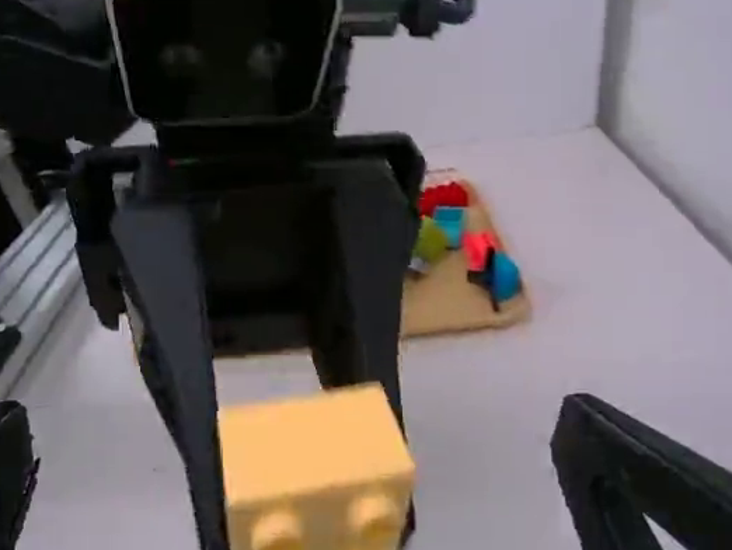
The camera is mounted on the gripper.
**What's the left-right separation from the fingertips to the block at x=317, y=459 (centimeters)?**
Right: 0.4 cm

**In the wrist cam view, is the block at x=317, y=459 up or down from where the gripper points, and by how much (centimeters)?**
Down: 0.2 cm

